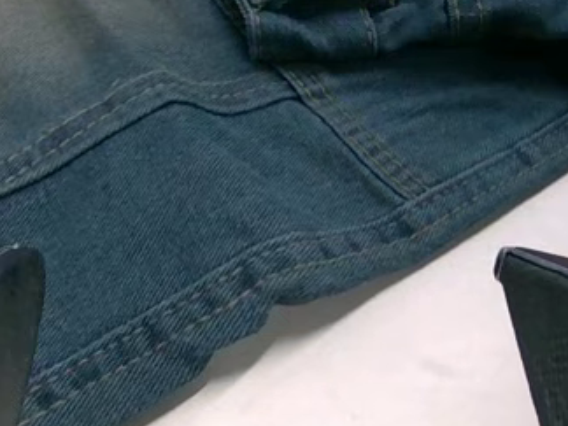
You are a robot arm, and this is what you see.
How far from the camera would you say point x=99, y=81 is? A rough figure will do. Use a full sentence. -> The camera is separated from point x=99, y=81 by 8in.
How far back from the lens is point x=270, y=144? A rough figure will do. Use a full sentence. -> The estimated depth of point x=270, y=144 from the camera is 8in.
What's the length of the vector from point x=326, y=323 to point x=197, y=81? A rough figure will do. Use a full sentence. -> Measured in 3D, the distance from point x=326, y=323 to point x=197, y=81 is 3in.
